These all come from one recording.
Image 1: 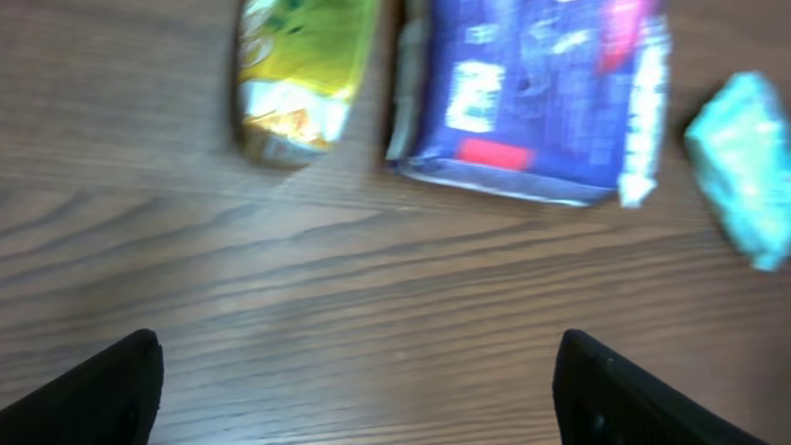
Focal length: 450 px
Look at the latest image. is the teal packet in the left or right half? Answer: right
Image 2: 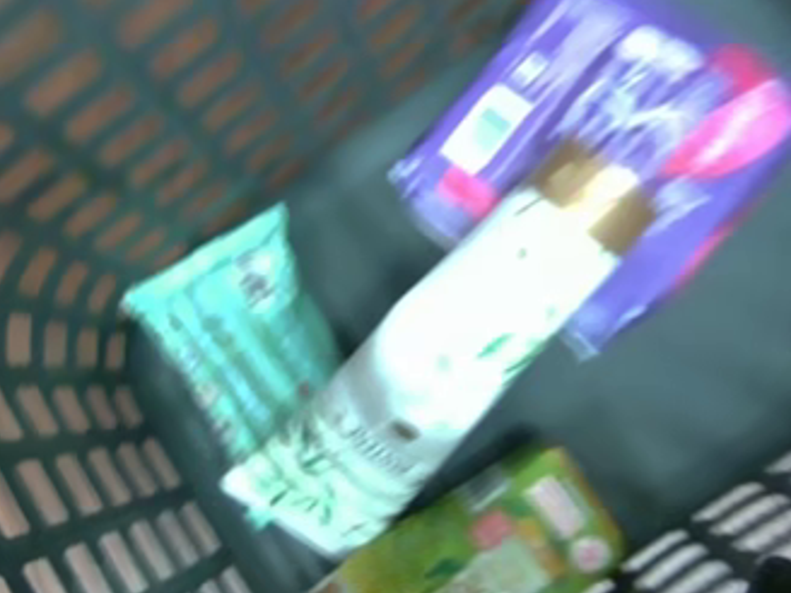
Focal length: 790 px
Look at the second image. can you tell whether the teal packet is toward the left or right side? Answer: left
